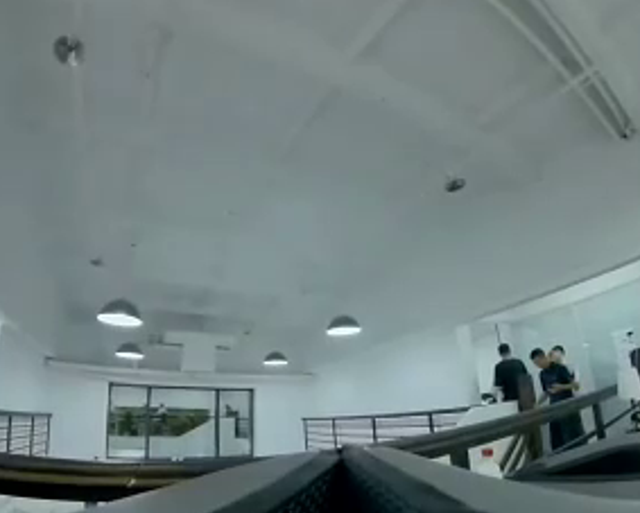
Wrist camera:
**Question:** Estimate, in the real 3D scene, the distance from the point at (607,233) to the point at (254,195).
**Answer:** 4.10 meters

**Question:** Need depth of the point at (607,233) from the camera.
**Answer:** 3.07 meters

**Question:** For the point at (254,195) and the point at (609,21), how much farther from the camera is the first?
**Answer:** 2.18 meters

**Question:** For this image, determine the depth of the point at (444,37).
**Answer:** 2.32 meters

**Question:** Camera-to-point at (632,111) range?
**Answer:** 2.51 meters

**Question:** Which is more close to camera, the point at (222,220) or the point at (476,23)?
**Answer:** The point at (476,23)

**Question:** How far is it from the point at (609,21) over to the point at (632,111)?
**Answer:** 1.18 meters

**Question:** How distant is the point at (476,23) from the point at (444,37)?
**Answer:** 0.27 meters

